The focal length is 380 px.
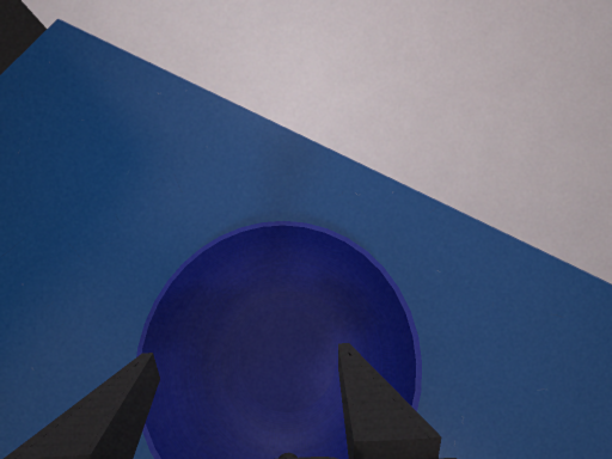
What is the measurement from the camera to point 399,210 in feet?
0.92

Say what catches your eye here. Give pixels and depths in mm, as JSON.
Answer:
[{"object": "bowl", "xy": [271, 343], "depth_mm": 255}]

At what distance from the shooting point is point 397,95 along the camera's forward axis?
42.60 inches

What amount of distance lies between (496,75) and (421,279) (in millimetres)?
1034

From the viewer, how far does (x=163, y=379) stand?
8.87 inches

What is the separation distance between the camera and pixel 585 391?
22.6 centimetres

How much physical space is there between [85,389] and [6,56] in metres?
0.45

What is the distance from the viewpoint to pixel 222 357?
0.833 ft

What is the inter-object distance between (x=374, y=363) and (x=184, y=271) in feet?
0.43

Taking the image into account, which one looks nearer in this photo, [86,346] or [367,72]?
[86,346]

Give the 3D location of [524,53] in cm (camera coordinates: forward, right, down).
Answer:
(107.8, 62.3, -50.4)

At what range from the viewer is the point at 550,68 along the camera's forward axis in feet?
3.44

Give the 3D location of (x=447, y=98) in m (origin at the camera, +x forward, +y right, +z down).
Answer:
(1.057, 0.397, -0.367)

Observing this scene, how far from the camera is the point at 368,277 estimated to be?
22.9 cm

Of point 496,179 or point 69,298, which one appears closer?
point 69,298

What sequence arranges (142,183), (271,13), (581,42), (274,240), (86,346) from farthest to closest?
1. (271,13)
2. (581,42)
3. (142,183)
4. (86,346)
5. (274,240)

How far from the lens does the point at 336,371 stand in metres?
0.24

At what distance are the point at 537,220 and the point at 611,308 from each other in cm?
76.1
